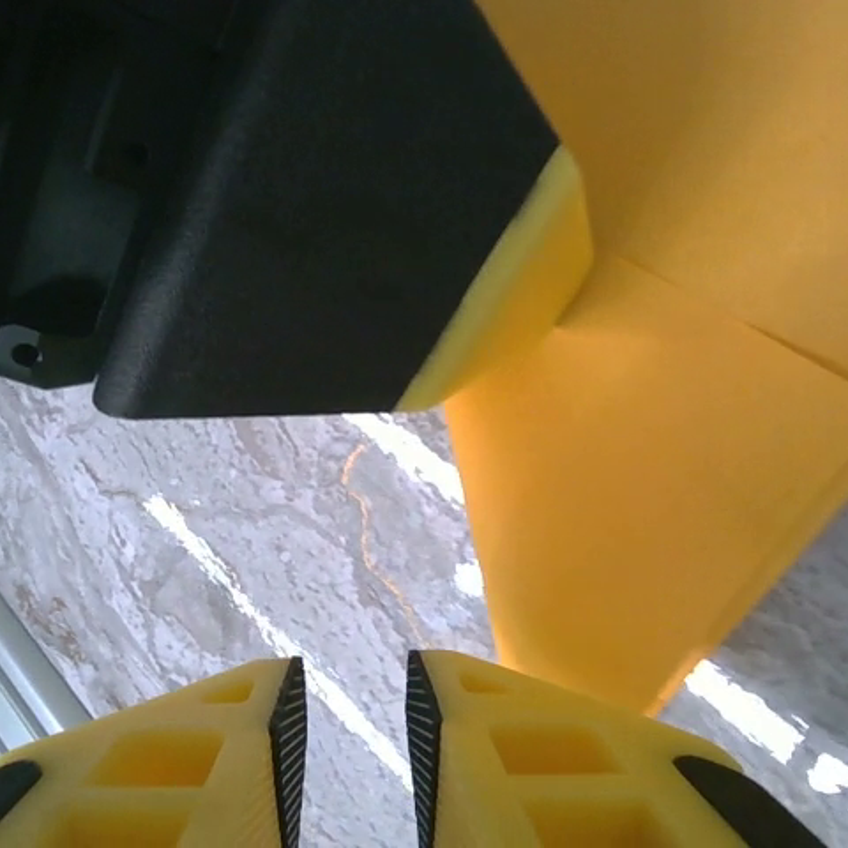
gripper aim correction toward the sheet at [665, 477] ... right: 5 centimeters; up: 2 centimeters
axial distance tip to the sheet at [665, 477] ... 2 centimeters
